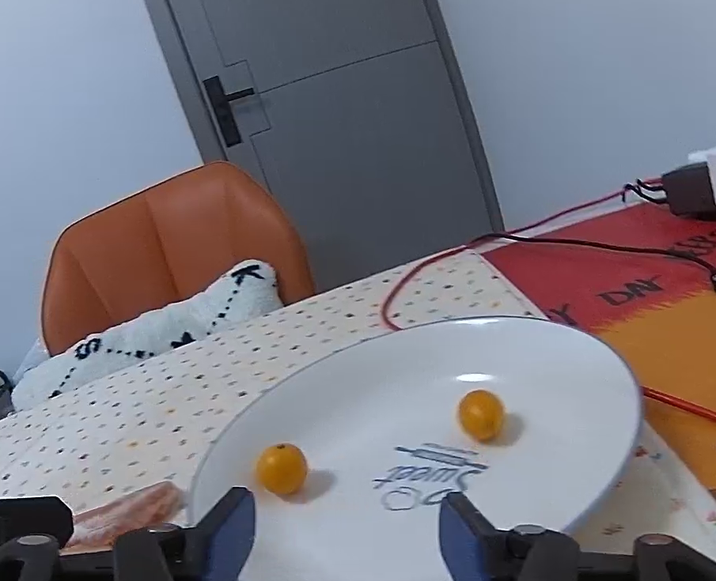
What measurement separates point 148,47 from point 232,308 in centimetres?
124.8

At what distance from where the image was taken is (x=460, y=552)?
10.2cm

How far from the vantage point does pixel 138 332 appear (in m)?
0.886

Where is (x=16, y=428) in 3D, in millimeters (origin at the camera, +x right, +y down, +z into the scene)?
(-358, 135, 532)

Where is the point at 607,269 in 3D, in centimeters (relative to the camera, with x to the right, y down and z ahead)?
(19.7, -2.0, 44.0)

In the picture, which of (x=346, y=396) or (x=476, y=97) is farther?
(x=476, y=97)

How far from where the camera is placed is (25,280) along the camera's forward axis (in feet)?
6.048

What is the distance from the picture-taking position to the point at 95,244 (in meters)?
0.980

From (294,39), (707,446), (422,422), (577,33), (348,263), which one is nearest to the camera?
(707,446)

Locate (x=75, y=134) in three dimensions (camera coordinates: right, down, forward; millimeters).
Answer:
(-920, -537, 1749)

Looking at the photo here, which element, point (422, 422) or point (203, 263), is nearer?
point (422, 422)

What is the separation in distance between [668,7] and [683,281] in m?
0.629

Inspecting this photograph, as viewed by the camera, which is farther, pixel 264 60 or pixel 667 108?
pixel 264 60

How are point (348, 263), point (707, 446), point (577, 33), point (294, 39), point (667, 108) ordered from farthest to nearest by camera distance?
point (348, 263) > point (294, 39) > point (577, 33) > point (667, 108) > point (707, 446)

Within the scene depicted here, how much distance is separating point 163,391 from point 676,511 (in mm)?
419

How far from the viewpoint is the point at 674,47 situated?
78.8 centimetres

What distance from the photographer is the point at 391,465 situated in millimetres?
282

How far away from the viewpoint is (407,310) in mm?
486

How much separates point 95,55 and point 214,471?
1.839 metres

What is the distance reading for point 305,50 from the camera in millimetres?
1784

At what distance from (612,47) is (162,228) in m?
0.889

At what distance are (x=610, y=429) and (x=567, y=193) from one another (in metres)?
1.304

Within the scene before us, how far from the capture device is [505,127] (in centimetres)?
165.8
